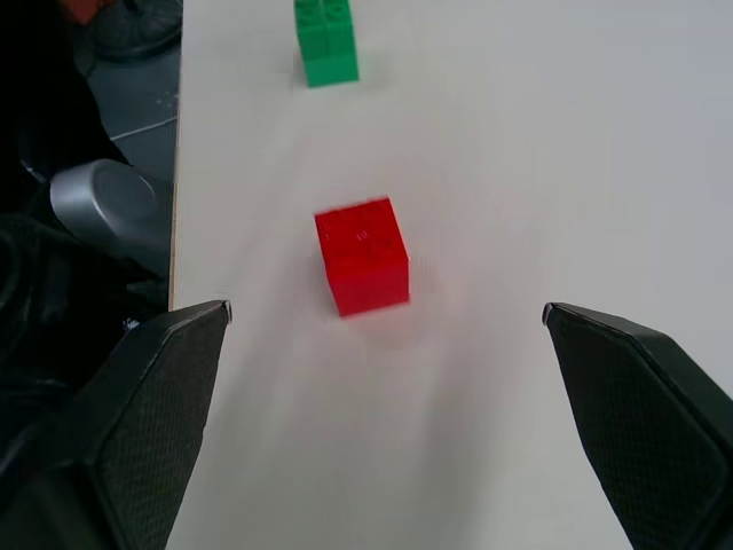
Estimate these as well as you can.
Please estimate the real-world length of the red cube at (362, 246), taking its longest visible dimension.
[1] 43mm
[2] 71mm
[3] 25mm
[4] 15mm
1
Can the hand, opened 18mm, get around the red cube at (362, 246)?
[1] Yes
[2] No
2
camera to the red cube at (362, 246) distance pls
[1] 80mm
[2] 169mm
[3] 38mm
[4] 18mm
2
